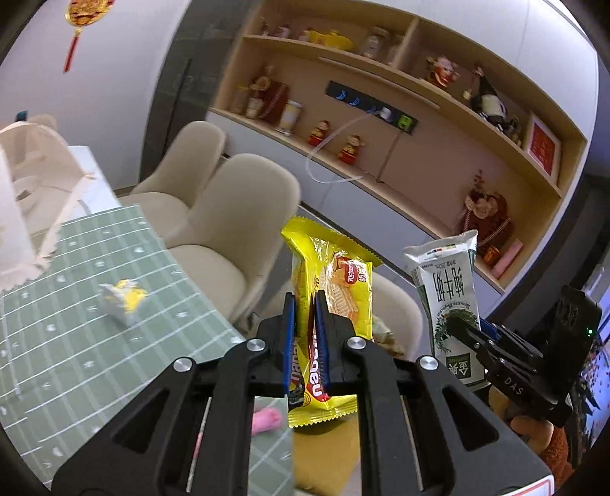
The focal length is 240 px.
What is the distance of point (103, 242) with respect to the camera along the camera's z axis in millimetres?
379

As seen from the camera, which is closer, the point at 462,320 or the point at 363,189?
the point at 462,320

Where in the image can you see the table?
(77, 362)

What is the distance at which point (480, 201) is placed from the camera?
806 mm

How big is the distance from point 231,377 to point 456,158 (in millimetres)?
1151

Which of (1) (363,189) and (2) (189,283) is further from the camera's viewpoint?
(1) (363,189)

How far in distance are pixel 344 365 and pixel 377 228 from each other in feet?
2.737

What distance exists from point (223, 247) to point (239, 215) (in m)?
0.185

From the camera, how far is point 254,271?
91.2cm

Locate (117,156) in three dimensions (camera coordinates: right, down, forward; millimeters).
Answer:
(-1544, -720, 1387)

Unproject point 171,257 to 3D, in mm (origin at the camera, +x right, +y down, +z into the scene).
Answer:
(-286, 31, 452)

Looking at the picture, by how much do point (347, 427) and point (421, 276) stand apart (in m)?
0.527

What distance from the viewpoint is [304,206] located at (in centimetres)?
98.1

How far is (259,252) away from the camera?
88.7 cm

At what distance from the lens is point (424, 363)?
0.206 ft

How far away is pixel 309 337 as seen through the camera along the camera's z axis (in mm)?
107

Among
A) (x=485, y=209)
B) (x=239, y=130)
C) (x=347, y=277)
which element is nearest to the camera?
(x=347, y=277)

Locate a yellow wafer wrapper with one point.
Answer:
[329,290]

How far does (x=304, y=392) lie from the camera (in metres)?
0.100
